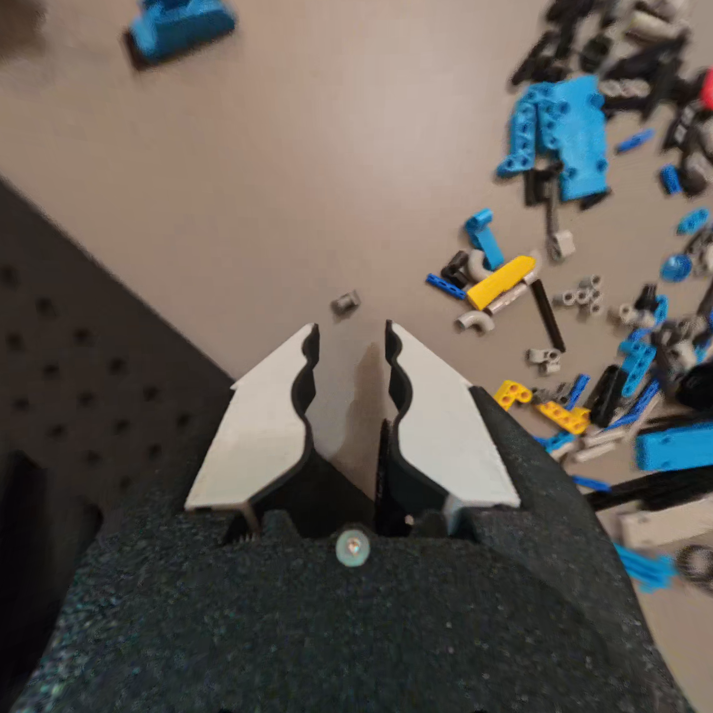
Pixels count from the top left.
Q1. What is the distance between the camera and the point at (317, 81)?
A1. About 15.5 cm

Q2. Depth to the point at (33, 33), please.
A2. About 14.6 cm

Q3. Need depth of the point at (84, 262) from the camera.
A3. About 15.5 cm

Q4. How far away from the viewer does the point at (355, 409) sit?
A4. About 18.2 cm

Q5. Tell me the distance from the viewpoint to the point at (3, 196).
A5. About 14.7 cm

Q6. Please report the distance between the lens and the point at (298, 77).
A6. About 15.4 cm

